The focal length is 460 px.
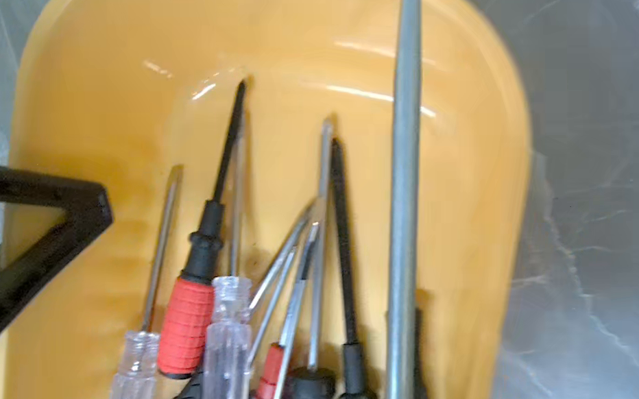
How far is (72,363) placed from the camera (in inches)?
8.03

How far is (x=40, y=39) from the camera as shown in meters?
0.182

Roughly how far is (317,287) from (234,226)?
0.048 metres

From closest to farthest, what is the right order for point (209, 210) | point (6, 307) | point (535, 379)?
point (6, 307)
point (535, 379)
point (209, 210)

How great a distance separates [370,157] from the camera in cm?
21.7

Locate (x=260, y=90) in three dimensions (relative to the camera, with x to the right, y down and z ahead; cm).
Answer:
(-2.6, -4.6, 23.5)

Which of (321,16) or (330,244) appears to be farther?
(330,244)

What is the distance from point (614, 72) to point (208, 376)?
0.707 ft

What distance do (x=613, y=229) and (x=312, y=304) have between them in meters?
0.135

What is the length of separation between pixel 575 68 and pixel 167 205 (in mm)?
196

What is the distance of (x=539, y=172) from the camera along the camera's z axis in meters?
0.200

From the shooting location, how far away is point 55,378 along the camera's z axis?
19.7 cm

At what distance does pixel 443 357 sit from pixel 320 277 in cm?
6.4

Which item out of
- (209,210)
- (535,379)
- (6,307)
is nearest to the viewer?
(6,307)

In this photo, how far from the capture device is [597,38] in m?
0.205

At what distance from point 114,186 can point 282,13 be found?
9.9 centimetres

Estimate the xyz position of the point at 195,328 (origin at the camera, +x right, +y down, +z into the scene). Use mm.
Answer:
(-54, 54, 206)

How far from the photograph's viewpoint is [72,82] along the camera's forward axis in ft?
0.635

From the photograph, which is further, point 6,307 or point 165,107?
point 165,107

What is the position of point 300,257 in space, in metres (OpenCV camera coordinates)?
(-0.008, 0.026, 0.215)

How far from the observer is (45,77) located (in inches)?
7.26

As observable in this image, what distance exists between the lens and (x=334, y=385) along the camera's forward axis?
19.7 cm
